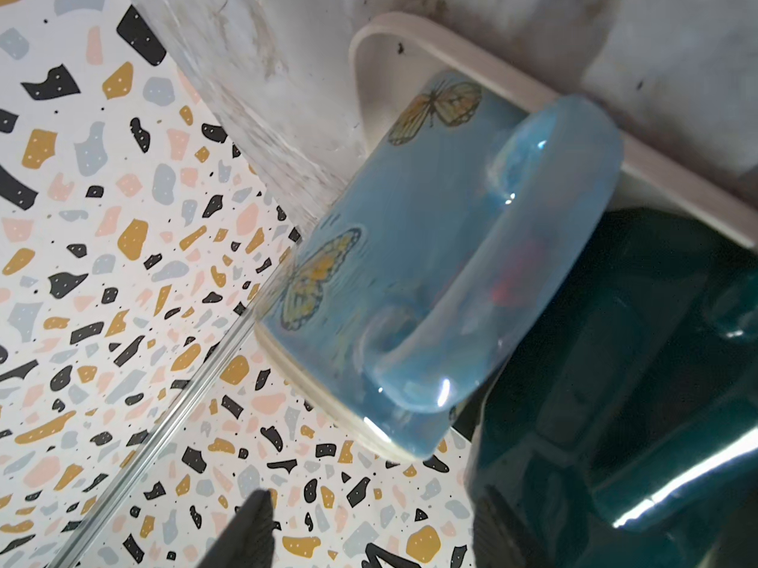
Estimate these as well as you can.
Q1. Estimate the blue mug's real width, not how big it looks in the image.
a. 0.101 m
b. 0.071 m
A1. a

